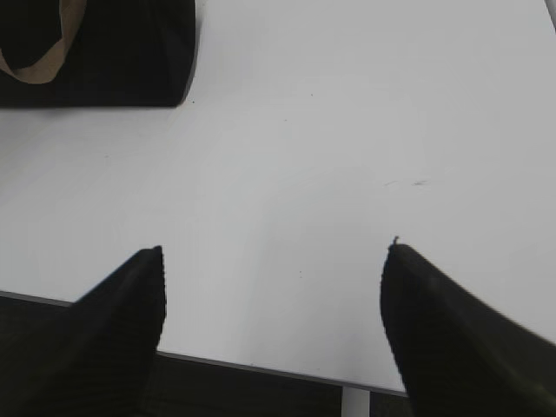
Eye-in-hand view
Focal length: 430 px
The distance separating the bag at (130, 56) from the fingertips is 34.9 cm.
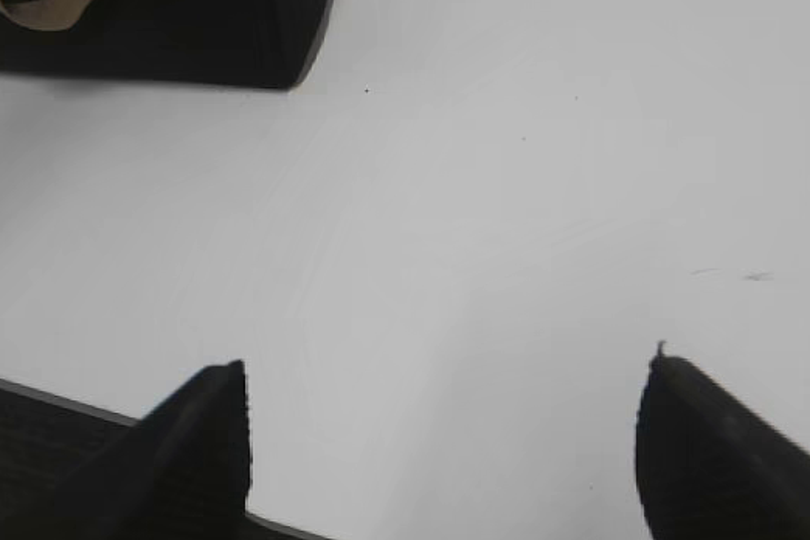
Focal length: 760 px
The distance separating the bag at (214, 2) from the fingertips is 35.9 cm.
